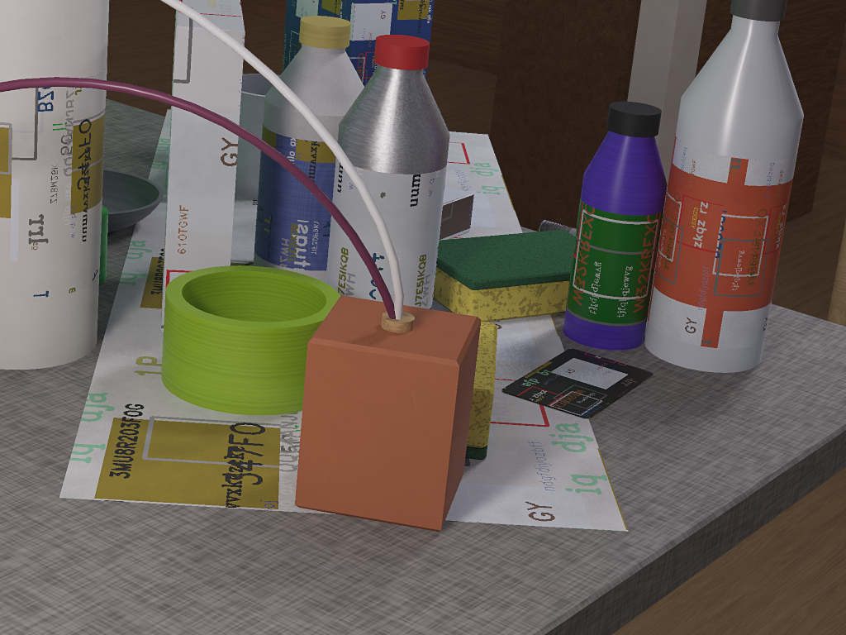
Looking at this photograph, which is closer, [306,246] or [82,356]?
[82,356]

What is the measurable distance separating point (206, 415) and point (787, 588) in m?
1.482

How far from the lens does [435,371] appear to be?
2.627ft

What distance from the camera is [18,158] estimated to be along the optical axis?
0.914 metres

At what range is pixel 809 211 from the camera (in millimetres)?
3828

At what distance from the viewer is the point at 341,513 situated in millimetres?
832

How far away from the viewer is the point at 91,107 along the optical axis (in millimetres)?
930

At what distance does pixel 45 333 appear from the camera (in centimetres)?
95.3

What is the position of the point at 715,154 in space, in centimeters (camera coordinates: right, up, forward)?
(16.2, 9.0, 100.7)

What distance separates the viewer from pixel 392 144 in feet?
3.283

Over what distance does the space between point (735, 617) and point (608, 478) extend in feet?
4.405

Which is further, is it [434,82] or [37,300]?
[434,82]

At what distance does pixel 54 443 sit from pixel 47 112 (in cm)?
16.7

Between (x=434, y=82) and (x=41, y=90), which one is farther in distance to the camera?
(x=434, y=82)

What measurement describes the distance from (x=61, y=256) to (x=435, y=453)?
250mm

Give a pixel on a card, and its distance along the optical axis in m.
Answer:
(577,383), 1.010 m

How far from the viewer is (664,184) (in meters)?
1.045

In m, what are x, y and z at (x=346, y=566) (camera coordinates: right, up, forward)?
(-0.033, -0.108, 0.790)
